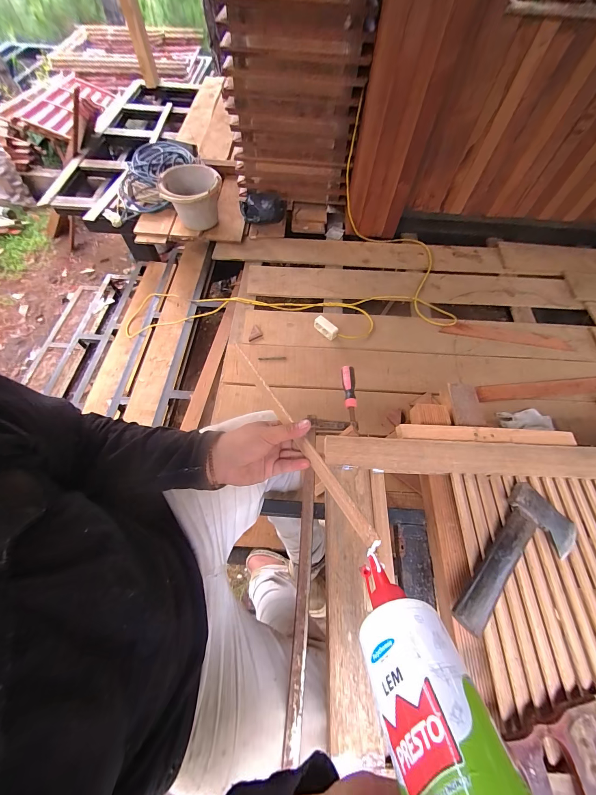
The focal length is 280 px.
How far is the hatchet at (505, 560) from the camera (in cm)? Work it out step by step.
Opposite edges: (544, 497), (476, 636)
Physical size ≈ 25.4 cm
Apparent size = √((544 − 476)² + (636 − 497)²) = 155 px
Distance = focal length × physical size / apparent size = 280 × 25.4 / 155 = 45.9 cm
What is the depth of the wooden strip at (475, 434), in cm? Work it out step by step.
Opposite edges: (394, 430), (575, 440)
Physical size ≈ 36.8 cm
Apparent size = √((575 − 394)² + (440 − 430)²) = 181 px
Distance = focal length × physical size / apparent size = 280 × 36.8 / 181 = 56.9 cm
